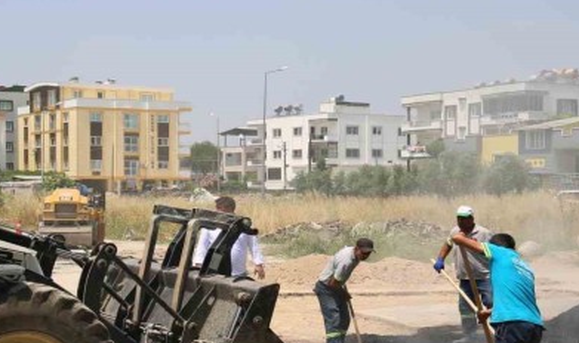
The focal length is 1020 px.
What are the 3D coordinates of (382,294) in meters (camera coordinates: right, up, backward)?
(1.60, -2.12, -17.49)

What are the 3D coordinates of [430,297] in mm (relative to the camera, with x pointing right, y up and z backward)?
(2358, -2123, -17106)

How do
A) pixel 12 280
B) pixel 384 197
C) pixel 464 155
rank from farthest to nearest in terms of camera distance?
pixel 464 155, pixel 384 197, pixel 12 280

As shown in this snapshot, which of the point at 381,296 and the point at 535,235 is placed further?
the point at 535,235

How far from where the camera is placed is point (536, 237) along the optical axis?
92.4 feet

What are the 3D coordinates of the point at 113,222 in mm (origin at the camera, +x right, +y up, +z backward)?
(-6043, -1754, -35034)

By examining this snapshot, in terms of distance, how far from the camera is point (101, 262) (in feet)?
25.8

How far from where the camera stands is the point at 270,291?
7157 millimetres

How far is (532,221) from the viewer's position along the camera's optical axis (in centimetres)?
2924

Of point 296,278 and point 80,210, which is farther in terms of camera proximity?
point 80,210

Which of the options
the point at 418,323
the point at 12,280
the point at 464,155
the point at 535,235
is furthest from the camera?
the point at 464,155

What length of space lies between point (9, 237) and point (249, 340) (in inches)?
72.2

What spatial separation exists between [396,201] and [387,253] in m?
9.89

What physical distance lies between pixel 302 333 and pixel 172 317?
5.75 metres

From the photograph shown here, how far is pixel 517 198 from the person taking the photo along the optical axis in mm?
31993

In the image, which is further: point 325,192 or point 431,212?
point 325,192

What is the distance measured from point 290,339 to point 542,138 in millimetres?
55500

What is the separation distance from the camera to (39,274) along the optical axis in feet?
22.3

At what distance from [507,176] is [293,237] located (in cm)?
1333

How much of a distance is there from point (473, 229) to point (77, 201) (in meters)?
19.9

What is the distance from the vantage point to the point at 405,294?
17.6m

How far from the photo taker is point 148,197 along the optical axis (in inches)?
1964

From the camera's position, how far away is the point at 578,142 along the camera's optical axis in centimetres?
5826
